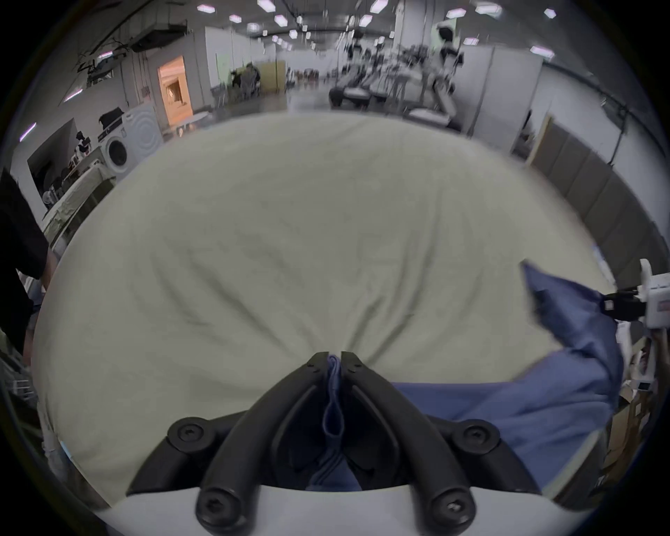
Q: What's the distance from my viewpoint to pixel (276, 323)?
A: 15 centimetres
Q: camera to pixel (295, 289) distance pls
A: 17 centimetres
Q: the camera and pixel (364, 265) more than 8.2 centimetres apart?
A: Yes
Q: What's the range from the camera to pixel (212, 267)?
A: 18 centimetres
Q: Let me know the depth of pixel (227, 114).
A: 337 centimetres
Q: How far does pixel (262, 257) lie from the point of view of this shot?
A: 18 centimetres
